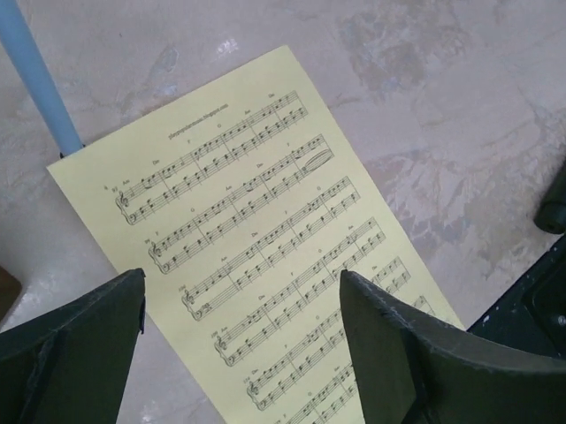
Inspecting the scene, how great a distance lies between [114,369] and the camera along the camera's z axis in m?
0.113

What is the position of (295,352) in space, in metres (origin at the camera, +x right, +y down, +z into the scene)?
(0.010, 0.109, 0.293)

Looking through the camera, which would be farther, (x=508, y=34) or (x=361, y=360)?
(x=508, y=34)

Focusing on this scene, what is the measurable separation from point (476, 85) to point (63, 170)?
1.257 ft

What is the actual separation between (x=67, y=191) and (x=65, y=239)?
0.108 ft

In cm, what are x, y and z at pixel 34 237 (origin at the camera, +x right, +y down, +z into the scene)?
(-16.3, 1.7, 23.9)

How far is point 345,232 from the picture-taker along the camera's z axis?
320mm

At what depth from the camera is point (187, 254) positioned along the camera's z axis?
273mm

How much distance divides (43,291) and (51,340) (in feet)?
0.635

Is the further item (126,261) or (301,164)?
(301,164)

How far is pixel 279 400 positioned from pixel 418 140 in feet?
0.836

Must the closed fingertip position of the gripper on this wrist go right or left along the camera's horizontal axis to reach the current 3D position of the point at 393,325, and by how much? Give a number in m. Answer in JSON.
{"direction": "right", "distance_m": 0.043}

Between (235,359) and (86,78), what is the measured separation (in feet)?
0.753

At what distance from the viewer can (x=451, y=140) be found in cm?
37.1

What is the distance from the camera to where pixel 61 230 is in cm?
24.5

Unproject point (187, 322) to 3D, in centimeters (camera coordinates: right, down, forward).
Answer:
(-6.9, 7.9, 26.7)

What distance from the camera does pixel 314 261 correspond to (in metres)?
0.307

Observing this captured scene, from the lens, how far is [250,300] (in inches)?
11.24

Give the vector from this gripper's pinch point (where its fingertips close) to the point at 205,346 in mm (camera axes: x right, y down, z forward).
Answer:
(-40, 72, 123)

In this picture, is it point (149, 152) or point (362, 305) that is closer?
point (362, 305)

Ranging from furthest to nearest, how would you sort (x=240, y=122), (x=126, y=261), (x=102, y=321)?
1. (x=240, y=122)
2. (x=126, y=261)
3. (x=102, y=321)

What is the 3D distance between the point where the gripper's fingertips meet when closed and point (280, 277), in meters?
0.151

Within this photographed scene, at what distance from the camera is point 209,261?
27.7 cm

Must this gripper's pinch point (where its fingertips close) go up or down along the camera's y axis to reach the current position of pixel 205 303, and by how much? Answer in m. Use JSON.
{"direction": "down", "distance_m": 0.041}

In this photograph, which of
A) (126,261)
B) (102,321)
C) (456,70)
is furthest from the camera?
(456,70)

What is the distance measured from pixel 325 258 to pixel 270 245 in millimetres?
49

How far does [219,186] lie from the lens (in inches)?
11.28
